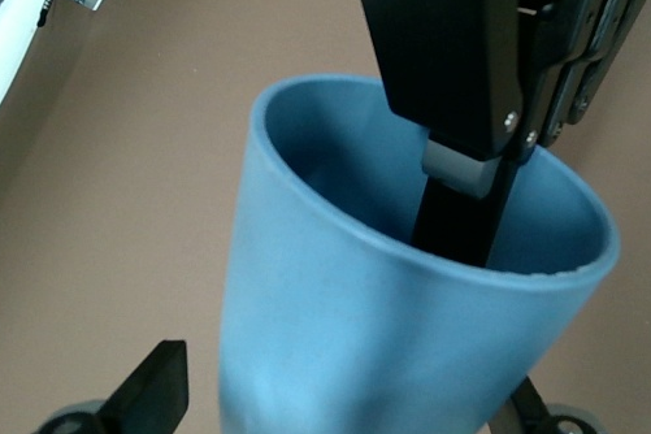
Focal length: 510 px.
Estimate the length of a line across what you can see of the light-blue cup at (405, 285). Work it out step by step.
Physical span ~ 8.8 cm
Edges: (228, 264), (579, 307)
Apparent span = sqrt((579 - 228)**2 + (307 - 264)**2) = 354 px
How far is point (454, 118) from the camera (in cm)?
14.4
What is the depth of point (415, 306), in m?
0.105
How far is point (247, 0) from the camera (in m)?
0.487
